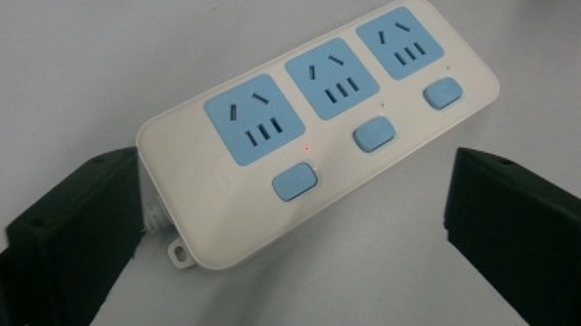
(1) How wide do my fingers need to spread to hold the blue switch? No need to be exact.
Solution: 1 cm
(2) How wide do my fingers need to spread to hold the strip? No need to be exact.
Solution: 7 cm
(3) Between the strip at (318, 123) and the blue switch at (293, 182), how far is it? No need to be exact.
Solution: 3 cm
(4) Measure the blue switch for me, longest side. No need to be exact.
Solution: 2 cm
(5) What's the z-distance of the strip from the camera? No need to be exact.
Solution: 16 cm
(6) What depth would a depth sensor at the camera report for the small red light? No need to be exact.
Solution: 16 cm
